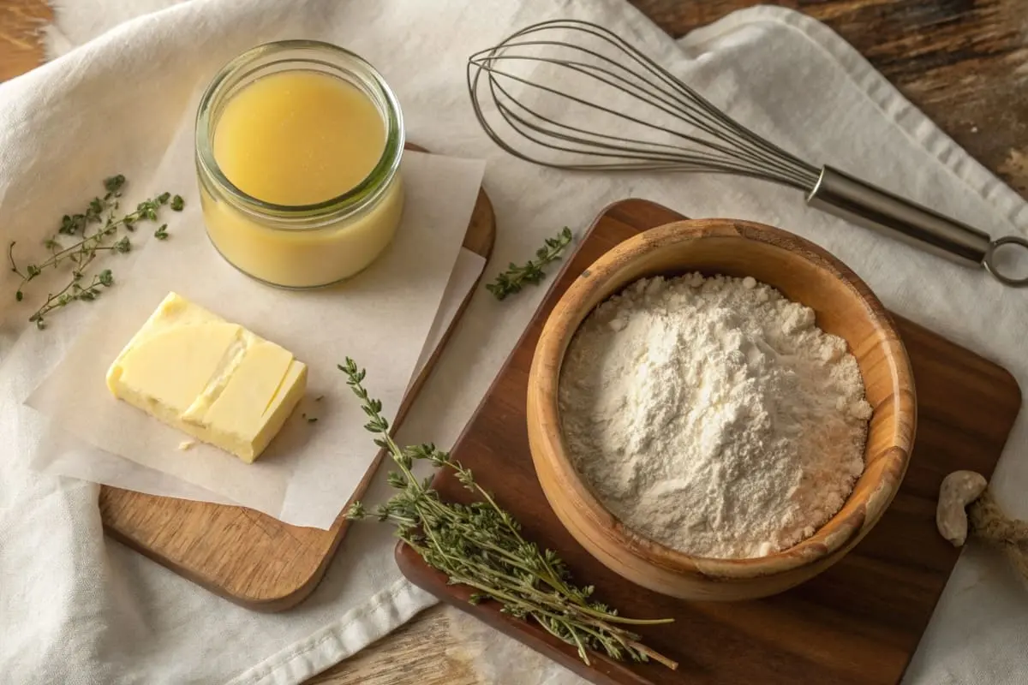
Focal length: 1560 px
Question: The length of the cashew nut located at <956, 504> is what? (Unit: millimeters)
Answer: 30 mm

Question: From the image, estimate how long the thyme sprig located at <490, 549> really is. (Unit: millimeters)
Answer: 181 mm

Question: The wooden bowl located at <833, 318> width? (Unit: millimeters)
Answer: 148 mm

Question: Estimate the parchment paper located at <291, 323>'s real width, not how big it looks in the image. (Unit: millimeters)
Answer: 201 mm

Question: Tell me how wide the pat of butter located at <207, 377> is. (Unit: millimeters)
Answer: 49 mm

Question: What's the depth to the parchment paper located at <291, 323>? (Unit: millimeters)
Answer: 683 mm

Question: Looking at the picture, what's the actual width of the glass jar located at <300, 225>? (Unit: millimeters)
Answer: 83 mm

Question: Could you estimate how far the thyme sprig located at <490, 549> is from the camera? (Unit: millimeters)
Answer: 628 mm

